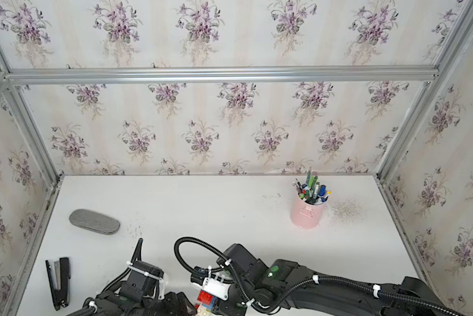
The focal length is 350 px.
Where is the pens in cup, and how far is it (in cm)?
(311, 192), 105.8 cm
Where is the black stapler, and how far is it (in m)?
(59, 277), 0.944 m
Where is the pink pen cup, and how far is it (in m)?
(304, 214), 1.024 m
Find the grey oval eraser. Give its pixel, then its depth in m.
(93, 220), 1.047 m
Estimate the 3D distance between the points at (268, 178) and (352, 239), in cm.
35.0
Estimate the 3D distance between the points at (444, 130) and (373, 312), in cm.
76.2
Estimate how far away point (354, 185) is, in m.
1.231
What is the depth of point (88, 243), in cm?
104.6
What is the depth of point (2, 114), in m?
0.970
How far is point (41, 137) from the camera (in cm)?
111.3
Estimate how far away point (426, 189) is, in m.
1.061
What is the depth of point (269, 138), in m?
1.160
